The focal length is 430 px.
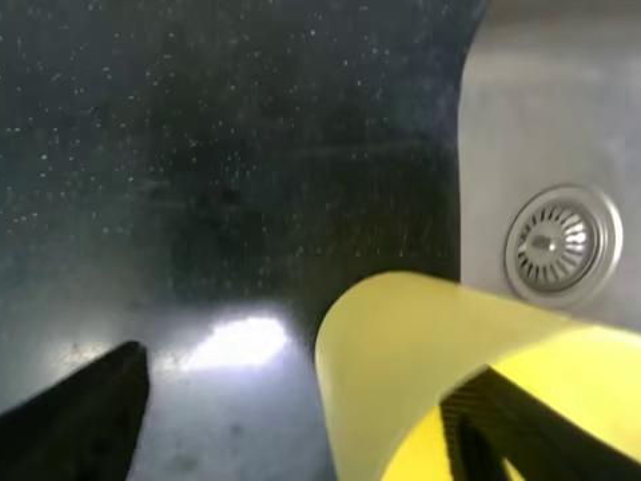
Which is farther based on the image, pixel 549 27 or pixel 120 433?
pixel 549 27

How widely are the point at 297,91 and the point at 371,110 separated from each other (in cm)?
2.7

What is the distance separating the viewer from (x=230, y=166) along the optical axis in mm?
144

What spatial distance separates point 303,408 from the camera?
16.1cm

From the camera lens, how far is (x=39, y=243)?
0.426ft

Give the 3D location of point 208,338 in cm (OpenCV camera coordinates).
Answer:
(-3.9, 3.4, 14.9)

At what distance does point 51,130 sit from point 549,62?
17.9cm

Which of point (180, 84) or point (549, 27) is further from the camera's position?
point (549, 27)

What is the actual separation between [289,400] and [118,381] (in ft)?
0.293

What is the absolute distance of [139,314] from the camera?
0.141 metres

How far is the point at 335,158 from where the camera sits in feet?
0.504

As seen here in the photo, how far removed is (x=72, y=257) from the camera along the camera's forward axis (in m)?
0.133

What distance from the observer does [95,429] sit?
0.073 m

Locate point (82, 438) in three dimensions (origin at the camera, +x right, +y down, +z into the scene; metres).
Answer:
(-0.041, 0.034, 0.070)

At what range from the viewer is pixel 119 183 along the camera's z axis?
0.135 metres

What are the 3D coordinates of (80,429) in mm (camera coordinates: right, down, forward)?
(-41, 32, 69)

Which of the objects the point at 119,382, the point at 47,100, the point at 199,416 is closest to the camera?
the point at 119,382

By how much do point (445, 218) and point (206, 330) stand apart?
9.6 centimetres

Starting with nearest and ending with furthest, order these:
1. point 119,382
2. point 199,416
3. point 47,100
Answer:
point 119,382 < point 47,100 < point 199,416

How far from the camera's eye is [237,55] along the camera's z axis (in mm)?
140

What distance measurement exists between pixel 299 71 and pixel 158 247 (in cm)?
7.6

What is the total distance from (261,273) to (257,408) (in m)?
0.050
